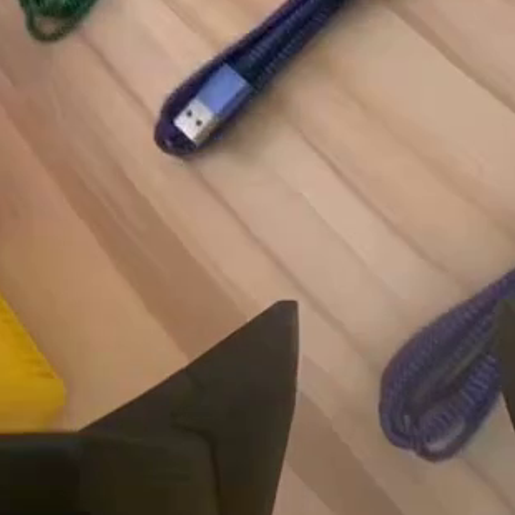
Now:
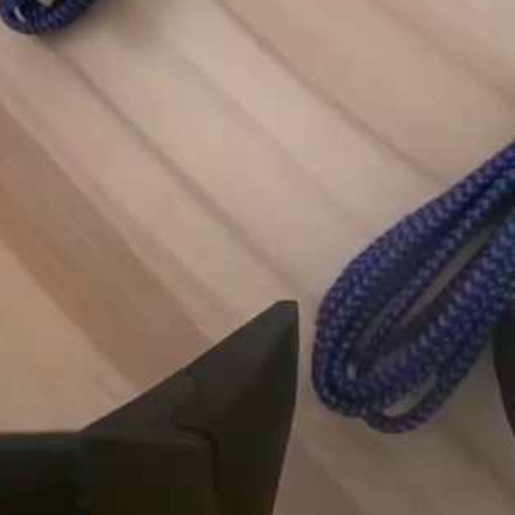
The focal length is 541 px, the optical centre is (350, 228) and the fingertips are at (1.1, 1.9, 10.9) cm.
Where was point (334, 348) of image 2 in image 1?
[395, 403]
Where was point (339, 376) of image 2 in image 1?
[399, 422]
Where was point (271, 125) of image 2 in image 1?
[341, 231]
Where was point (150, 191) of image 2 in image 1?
[256, 273]
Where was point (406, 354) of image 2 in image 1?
[444, 408]
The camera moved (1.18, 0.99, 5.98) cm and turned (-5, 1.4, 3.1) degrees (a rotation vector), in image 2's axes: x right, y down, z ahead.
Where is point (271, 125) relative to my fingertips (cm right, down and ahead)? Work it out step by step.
In image 1: (341, 231)
Lens distortion: small
With the camera's turn undone = (341, 231) rotated by (5, -1.4, -3.1) degrees = (327, 185)
Disparity in y = 185 − 125 = 60 px
Pixels from centre = 185 − 228 = -43 px
Depth = (focal length × move down − pixels from centre × move ahead) / disparity = (541 × 0.99 − (-43) × 5.98) / 60 = (535.59 − (-257.14)) / 60 = 792.73 / 60 = 13.2 cm
Right of the camera = (x − centre x) × depth / focal length = (271 − 350) × 13.2 / 541 = -1.9 cm
Down from the camera = (y − centre y) × depth / focal length = (125 − 228) × 13.2 / 541 = -2.5 cm
Offset = (right, down, depth) − fingertips = (-1.9, -2.5, 13.2) − (1.1, 1.9, 10.9) = (-3.0, -4.4, 2.3) cm
If I closed now, would that point be between the fingertips? no
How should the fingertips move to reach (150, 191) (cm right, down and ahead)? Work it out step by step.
In image 1: (256, 273)
Lens distortion: small
With the camera's turn undone = (256, 273) rotated by (5, -1.4, -3.1) degrees = (244, 231)
Disparity in x = 244 − 150 = 94 px
Pixels from centre = 244 − 350 = -106 px
Depth = (focal length × move right − pixels from centre × move ahead) / disparity = (541 × 1.18 − (-106) × 5.98) / 94 = (638.38 − (-633.88)) / 94 = 1272.26 / 94 = 13.5 cm
Right of the camera = (x − centre x) × depth / focal length = (150 − 350) × 13.5 / 541 = -5.0 cm
Down from the camera = (y − centre y) × depth / focal length = (191 − 228) × 13.5 / 541 = -0.9 cm
Offset = (right, down, depth) − fingertips = (-5.0, -0.9, 13.5) − (1.1, 1.9, 10.9) = (-6.1, -2.8, 2.6) cm
If I closed now, would that point be between the fingertips? no
